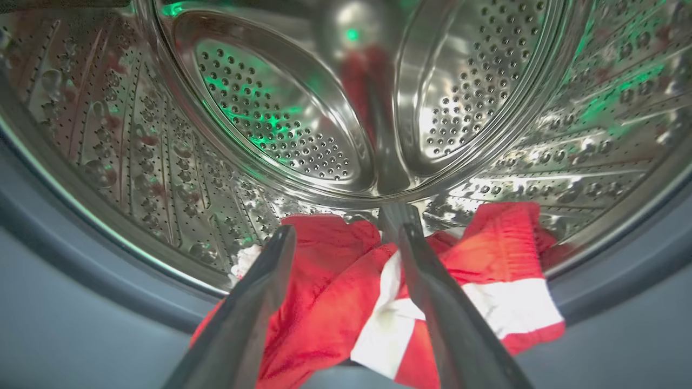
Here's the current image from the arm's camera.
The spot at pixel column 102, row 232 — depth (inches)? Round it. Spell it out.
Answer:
Six inches.
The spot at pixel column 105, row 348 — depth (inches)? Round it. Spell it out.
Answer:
Five inches.
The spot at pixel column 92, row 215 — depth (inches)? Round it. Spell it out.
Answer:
Six inches.
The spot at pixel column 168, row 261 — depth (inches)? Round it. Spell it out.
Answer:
Seven inches.
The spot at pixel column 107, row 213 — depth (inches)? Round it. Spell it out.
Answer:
Six inches.
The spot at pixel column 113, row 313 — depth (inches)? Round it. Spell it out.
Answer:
Five inches.
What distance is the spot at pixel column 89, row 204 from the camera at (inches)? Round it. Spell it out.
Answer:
Six inches.
